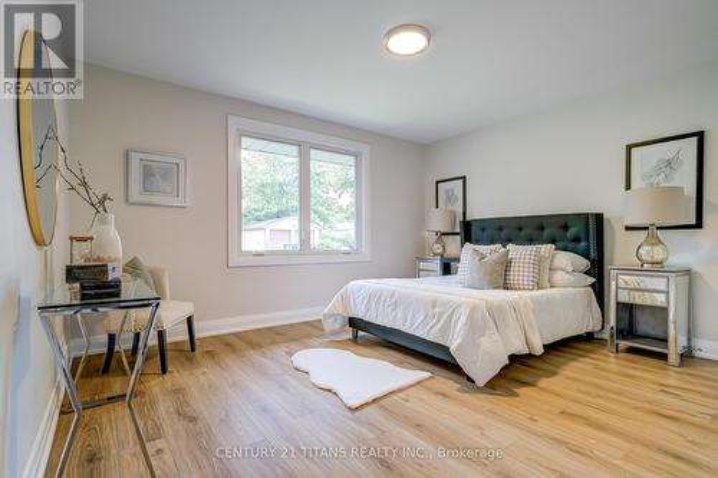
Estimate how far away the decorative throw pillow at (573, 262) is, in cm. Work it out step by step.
Opposite edges: (551, 259), (590, 265)
True size: about 37.0 cm
Size in the image = sqrt((590 - 551)^2 + (265 - 259)^2) = 39 px
Focal length: about 350 px
Depth = focal length * true size / size in the image = 350 * 37.0 / 39 = 332.1 cm
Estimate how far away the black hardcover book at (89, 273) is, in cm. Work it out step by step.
Opposite edges: (64, 274), (121, 271)
True size: about 23.9 cm
Size in the image = sqrt((121 - 64)^2 + (274 - 271)^2) = 57 px
Depth = focal length * true size / size in the image = 350 * 23.9 / 57 = 146.8 cm
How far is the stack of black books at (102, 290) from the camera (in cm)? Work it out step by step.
Opposite edges: (78, 290), (121, 287)
True size: about 17.1 cm
Size in the image = sqrt((121 - 78)^2 + (290 - 287)^2) = 43 px
Depth = focal length * true size / size in the image = 350 * 17.1 / 43 = 139.2 cm
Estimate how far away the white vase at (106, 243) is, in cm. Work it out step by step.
Opposite edges: (99, 213), (119, 273)
True size: about 33.3 cm
Size in the image = sqrt((119 - 99)^2 + (273 - 213)^2) = 63 px
Depth = focal length * true size / size in the image = 350 * 33.3 / 63 = 185.0 cm
